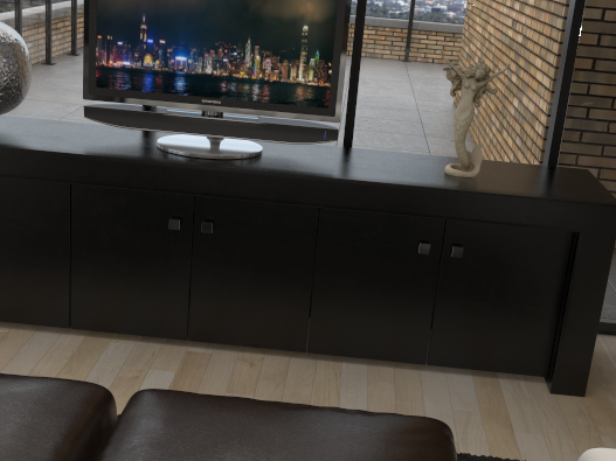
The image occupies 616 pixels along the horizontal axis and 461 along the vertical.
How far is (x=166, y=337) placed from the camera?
13.0 ft

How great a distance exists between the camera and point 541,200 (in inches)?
144

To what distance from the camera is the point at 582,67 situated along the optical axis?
14.1 ft

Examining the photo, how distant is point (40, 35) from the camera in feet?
14.5

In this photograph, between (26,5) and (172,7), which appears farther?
(26,5)

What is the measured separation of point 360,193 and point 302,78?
524 millimetres

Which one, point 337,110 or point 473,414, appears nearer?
point 473,414

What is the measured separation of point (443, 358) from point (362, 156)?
0.85 metres

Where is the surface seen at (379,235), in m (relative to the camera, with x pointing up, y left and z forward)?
(-0.02, -0.26, 3.82)

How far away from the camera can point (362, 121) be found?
4420 mm

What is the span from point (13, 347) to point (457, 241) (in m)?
1.70

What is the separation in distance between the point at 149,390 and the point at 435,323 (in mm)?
1637

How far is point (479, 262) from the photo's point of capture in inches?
150

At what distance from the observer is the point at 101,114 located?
157 inches

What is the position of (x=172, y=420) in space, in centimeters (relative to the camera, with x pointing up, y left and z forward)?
(-43, 31, 230)

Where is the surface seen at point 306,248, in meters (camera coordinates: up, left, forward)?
(-0.07, 0.00, 3.85)

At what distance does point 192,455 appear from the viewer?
7.02 ft

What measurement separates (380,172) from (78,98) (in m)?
1.43

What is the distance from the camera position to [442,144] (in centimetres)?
443

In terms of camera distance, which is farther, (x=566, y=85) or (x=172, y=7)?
(x=566, y=85)

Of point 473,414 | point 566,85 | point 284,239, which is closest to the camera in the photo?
point 473,414

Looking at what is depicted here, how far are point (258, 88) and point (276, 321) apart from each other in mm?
881

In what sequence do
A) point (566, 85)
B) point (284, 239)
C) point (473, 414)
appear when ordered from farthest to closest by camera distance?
point (566, 85)
point (284, 239)
point (473, 414)
